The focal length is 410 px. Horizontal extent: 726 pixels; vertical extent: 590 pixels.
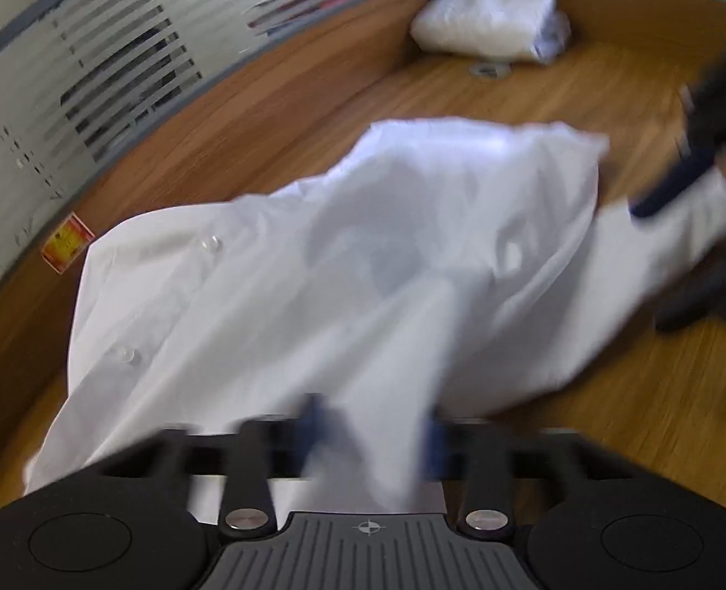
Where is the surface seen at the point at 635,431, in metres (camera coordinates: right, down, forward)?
(0.145, 0.074, 0.174)

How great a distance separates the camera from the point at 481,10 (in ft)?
1.52

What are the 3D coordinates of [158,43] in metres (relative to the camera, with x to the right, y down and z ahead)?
(-0.221, -0.267, 0.334)

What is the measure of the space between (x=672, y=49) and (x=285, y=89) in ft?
1.79

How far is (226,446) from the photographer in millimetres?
78

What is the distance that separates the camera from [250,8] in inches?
14.86

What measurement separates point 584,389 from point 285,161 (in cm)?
41.6

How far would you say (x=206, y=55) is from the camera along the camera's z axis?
0.38 metres

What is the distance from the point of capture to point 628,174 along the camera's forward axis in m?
0.28

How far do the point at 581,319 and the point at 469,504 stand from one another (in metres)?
0.16

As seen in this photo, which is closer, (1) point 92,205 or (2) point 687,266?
(2) point 687,266

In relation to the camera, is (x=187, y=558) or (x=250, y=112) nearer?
(x=187, y=558)

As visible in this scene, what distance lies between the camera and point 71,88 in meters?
0.29

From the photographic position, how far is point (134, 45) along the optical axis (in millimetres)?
317

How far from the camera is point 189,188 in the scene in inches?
17.01

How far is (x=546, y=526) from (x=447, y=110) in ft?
1.50

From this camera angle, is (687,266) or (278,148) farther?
(278,148)

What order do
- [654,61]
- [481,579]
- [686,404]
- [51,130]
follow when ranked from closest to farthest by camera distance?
1. [481,579]
2. [686,404]
3. [51,130]
4. [654,61]

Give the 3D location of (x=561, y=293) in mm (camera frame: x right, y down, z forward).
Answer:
(102, -1, 193)

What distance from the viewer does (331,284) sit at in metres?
0.17

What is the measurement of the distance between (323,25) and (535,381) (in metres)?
0.49

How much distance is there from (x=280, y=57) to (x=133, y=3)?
0.20 m

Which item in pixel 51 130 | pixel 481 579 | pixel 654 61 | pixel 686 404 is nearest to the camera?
pixel 481 579
